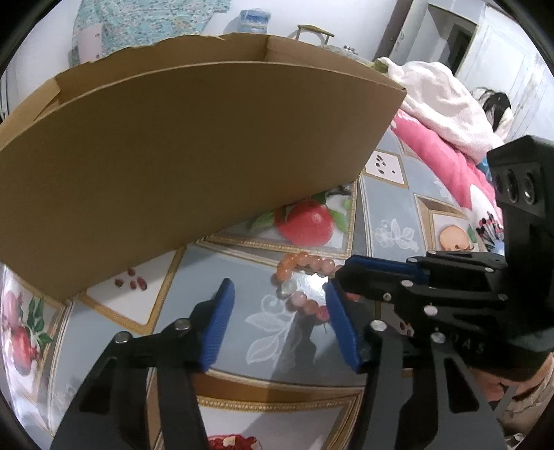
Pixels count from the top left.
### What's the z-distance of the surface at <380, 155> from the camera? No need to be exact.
0.25 metres

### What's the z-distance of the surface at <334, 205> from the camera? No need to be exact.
0.18 metres

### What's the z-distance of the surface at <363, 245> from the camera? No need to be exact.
0.17 metres

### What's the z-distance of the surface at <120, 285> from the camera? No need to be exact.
0.11 metres

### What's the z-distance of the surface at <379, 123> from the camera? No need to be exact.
0.14 metres

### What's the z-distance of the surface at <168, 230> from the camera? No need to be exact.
0.11 metres

